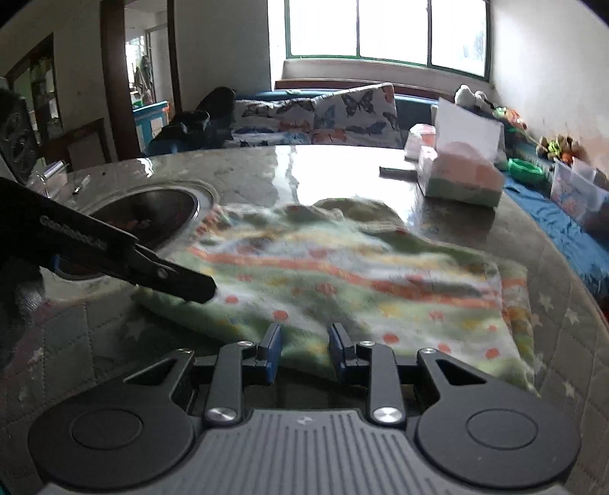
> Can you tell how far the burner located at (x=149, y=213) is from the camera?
0.361 m
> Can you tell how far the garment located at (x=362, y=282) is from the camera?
0.197 m
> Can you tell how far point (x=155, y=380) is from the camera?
0.073 m
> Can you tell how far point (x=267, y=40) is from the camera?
1.566 m
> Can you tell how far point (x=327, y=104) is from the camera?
1.644 m
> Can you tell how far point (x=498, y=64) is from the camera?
1.686 m
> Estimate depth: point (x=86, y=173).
0.601 m
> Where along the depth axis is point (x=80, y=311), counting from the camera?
0.204 m
